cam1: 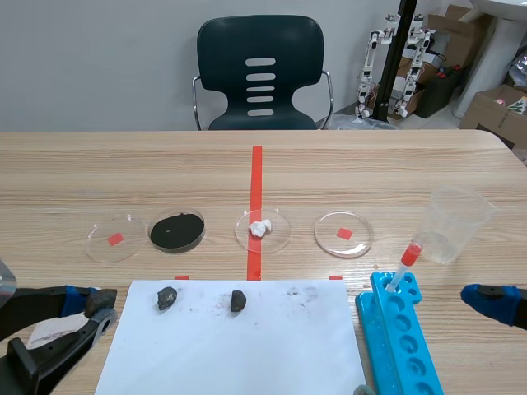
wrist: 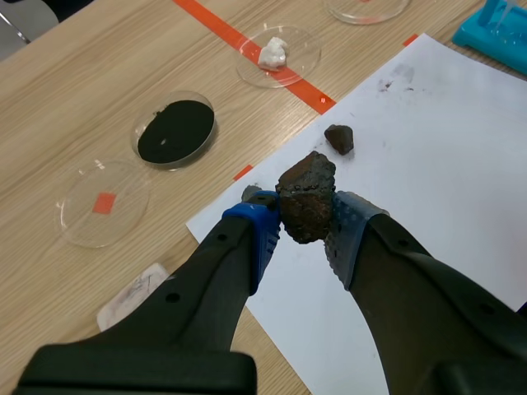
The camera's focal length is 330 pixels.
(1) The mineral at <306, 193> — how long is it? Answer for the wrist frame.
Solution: 3.5 cm
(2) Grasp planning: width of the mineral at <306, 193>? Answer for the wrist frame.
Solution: 2.0 cm
